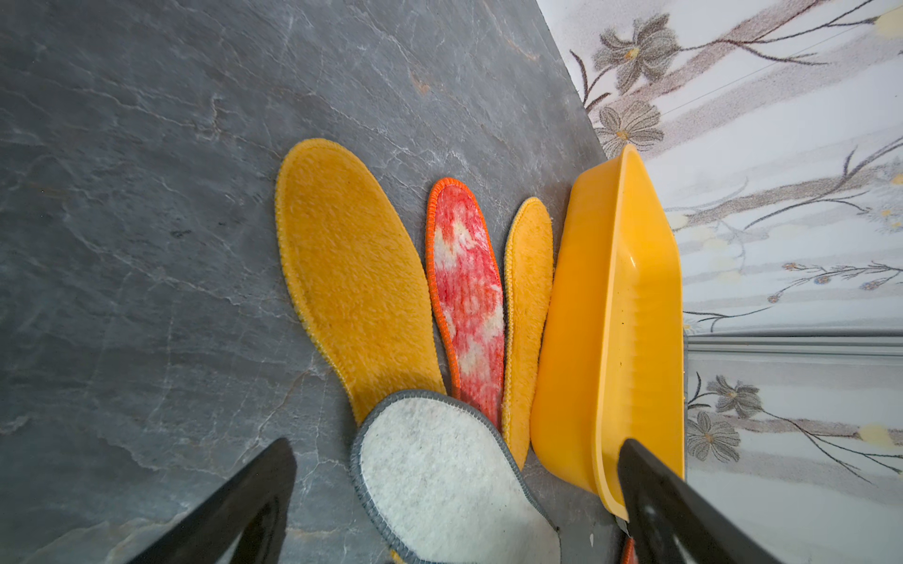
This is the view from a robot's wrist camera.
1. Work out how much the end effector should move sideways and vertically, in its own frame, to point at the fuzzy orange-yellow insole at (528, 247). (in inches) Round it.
right: 3 inches, down: 1 inch
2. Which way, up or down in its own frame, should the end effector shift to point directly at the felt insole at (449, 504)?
down
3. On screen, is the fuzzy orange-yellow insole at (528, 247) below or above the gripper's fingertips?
above
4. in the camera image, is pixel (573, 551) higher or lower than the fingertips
lower
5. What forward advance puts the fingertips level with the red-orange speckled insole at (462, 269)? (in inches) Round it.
roughly 6 inches
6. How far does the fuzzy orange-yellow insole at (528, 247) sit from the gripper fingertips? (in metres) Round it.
roughly 0.23 metres
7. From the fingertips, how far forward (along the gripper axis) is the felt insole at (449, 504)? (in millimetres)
roughly 46 millimetres
